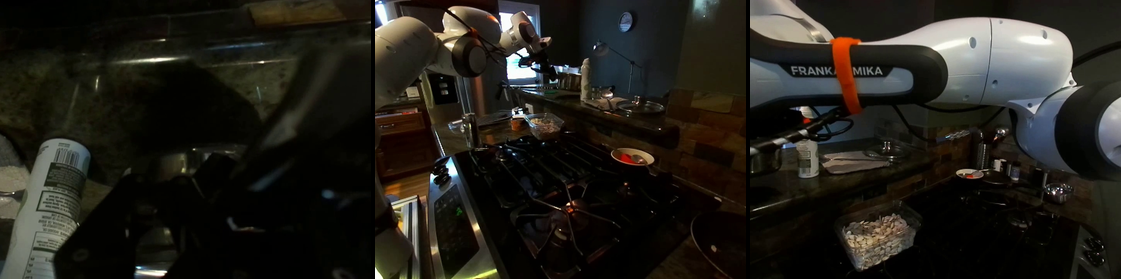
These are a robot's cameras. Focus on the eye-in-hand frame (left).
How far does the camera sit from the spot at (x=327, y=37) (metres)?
around 0.220 metres
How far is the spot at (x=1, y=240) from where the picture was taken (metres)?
around 0.492 metres
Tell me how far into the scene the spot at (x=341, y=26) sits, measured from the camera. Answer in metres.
around 0.221 metres
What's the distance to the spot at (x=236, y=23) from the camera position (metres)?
around 0.344 metres
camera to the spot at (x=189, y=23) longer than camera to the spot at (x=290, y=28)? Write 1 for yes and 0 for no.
1
